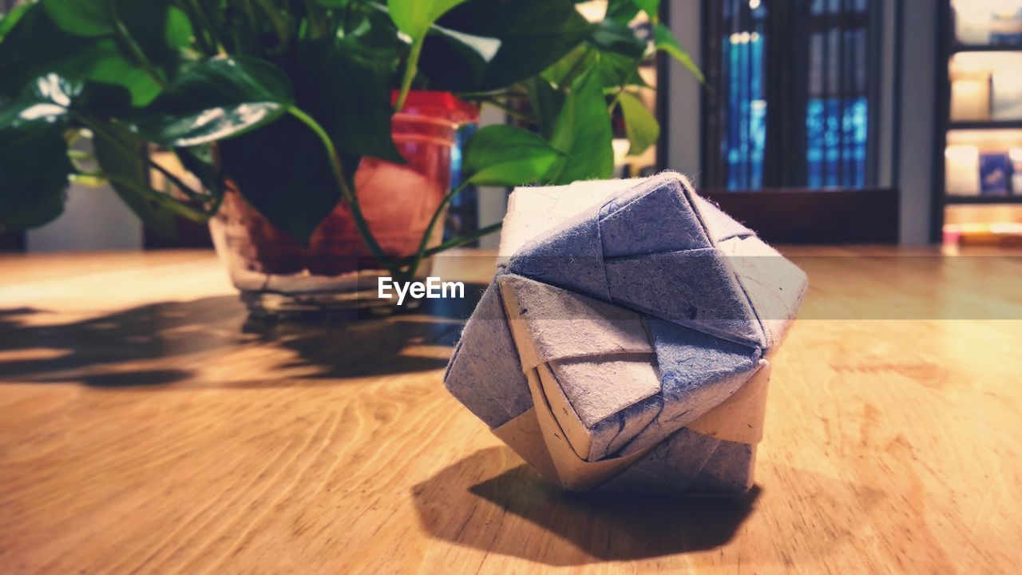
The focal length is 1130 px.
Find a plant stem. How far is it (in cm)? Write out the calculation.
Location: (346, 189)
Opposite edges: (292, 105), (393, 273)
Apparent size = sqrt((393 - 292)**2 + (273 - 105)**2) = 196 px
Real size ~ 8.4 cm
Depth = focal length * real size / apparent size = 1130 * 8.4 / 196 = 48.4 cm
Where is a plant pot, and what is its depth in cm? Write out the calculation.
Location: (338, 236)
Opposite edges: (243, 300), (475, 117)
Apparent size = sqrt((475 - 243)**2 + (300 - 117)**2) = 295 px
Real size ~ 14.1 cm
Depth = focal length * real size / apparent size = 1130 * 14.1 / 295 = 54.0 cm
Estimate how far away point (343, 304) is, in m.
0.543
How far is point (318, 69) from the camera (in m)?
0.454
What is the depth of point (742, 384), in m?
0.264
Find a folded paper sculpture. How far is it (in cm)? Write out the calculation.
Location: (628, 338)
Opposite edges: (463, 331), (776, 344)
Apparent size = sqrt((776 - 463)**2 + (344 - 331)**2) = 313 px
Real size ~ 7.4 cm
Depth = focal length * real size / apparent size = 1130 * 7.4 / 313 = 26.7 cm
